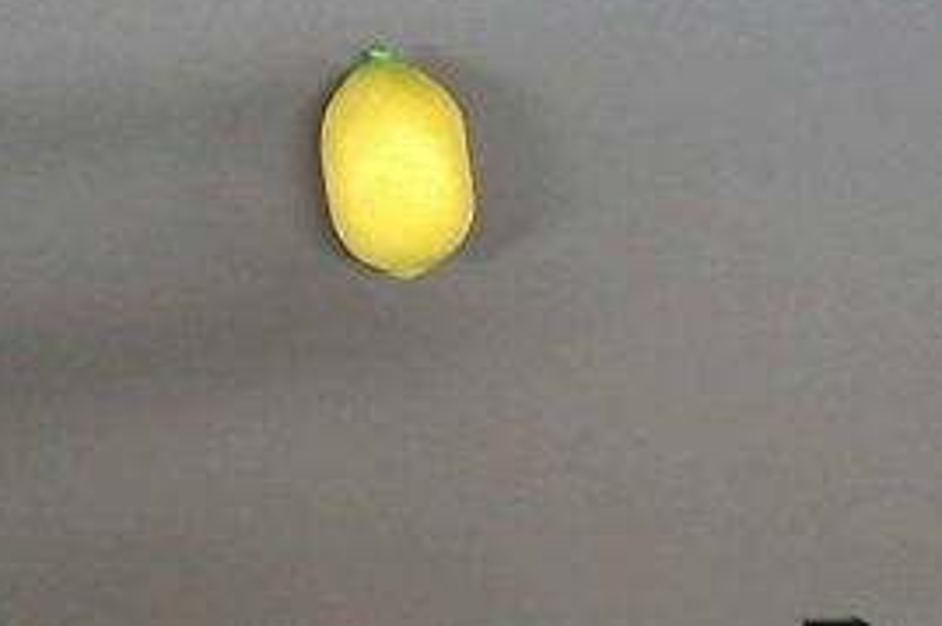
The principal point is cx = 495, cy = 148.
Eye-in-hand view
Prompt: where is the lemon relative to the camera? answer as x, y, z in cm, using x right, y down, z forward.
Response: [-3.7, 0.1, 51.8]

